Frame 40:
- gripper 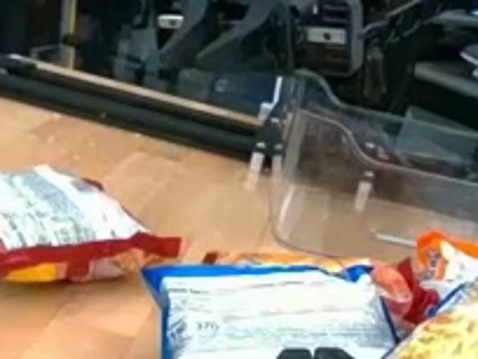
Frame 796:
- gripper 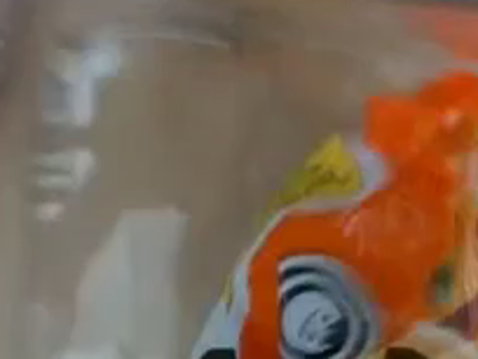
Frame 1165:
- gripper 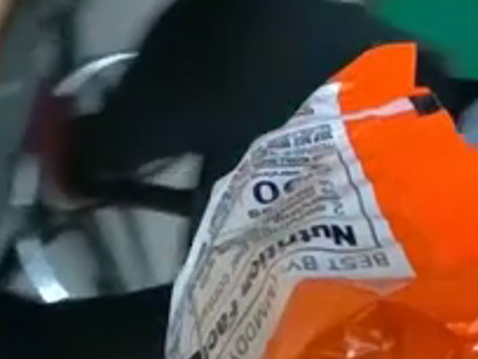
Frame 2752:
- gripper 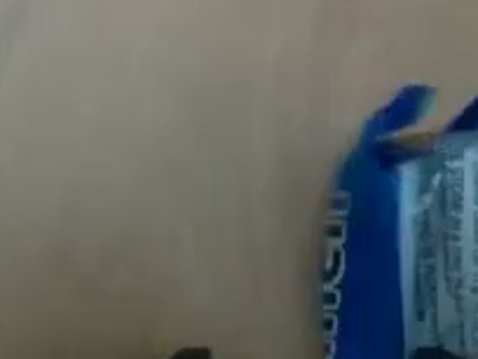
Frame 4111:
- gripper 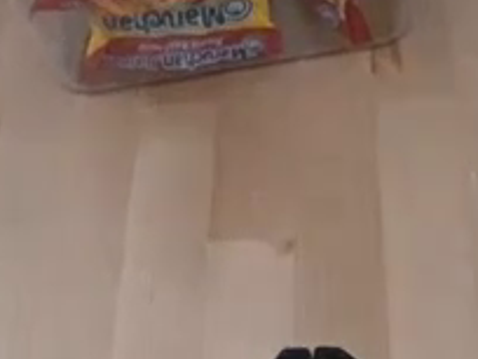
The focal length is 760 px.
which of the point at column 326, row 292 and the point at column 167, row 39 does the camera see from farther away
Between the point at column 326, row 292 and the point at column 167, row 39, the greater distance from the camera belongs to the point at column 167, row 39.

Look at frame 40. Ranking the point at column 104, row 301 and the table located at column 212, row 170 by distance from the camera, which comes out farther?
Between the point at column 104, row 301 and the table located at column 212, row 170, the one lying at greater depth is the table located at column 212, row 170.

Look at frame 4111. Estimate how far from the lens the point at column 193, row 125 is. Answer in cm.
Relative to the camera, the point at column 193, row 125 sits at a depth of 46.8 cm.

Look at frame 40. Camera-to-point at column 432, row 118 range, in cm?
The z-distance from the camera to the point at column 432, row 118 is 118.0 cm.

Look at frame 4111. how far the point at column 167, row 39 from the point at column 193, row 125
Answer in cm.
In the real scene, the point at column 167, row 39 and the point at column 193, row 125 are separated by 5.5 cm, point to point.

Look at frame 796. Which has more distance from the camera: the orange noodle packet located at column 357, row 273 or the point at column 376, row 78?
Between the orange noodle packet located at column 357, row 273 and the point at column 376, row 78, the one that lies farther from the camera is the point at column 376, row 78.

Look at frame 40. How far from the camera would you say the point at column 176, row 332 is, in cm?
From where the picture was taken, the point at column 176, row 332 is about 38.2 cm away.

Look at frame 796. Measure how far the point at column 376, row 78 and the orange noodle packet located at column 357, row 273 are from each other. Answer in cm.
The Euclidean distance from the point at column 376, row 78 to the orange noodle packet located at column 357, row 273 measures 9.7 cm.

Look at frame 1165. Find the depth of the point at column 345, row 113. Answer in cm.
The scene depth at the point at column 345, row 113 is 10.9 cm.

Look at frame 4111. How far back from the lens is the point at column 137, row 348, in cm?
The depth of the point at column 137, row 348 is 38.7 cm.

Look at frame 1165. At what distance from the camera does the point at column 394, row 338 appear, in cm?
From where the picture was taken, the point at column 394, row 338 is about 7.4 cm away.

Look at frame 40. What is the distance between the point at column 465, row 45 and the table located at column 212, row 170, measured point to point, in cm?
The point at column 465, row 45 and the table located at column 212, row 170 are 62.6 cm apart.

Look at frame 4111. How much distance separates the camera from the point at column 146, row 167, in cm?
The distance from the camera to the point at column 146, row 167 is 45.5 cm.

